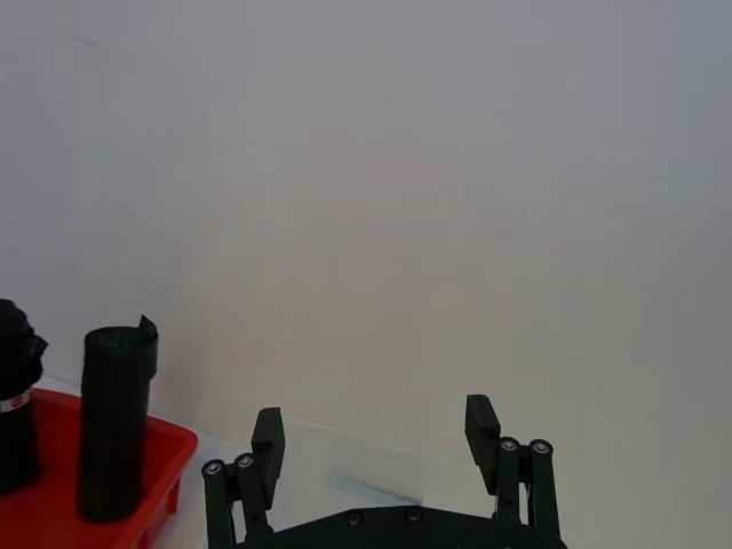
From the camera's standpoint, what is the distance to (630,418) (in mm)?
387

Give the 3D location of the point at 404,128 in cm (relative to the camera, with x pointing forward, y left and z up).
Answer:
(35.1, -3.2, 11.4)

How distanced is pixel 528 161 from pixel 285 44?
0.209 meters

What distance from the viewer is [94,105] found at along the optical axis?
39.3 cm

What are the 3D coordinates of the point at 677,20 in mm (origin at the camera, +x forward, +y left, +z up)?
(293, -206, 167)

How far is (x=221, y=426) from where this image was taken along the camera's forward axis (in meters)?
0.480

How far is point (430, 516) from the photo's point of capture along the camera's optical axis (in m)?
0.111

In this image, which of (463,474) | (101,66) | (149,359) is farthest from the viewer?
(101,66)

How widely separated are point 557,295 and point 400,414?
0.597 feet

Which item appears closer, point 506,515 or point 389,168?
point 506,515

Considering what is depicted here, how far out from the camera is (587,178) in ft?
1.099

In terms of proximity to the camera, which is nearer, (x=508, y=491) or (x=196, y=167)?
(x=508, y=491)

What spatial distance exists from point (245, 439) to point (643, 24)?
0.499m

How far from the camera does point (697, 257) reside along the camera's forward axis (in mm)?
336

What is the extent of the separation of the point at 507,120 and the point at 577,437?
28.4 cm

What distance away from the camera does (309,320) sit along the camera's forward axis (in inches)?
16.52

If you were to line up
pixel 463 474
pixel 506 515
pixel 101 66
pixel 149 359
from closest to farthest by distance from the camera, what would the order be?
pixel 506 515 → pixel 149 359 → pixel 463 474 → pixel 101 66

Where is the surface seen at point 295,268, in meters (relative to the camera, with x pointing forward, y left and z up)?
(0.405, 0.061, 0.006)

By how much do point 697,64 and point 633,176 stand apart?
7.8 centimetres

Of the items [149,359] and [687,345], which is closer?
[149,359]

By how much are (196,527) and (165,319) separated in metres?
0.193

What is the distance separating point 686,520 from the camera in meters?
0.407

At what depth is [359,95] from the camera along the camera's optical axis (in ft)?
1.146
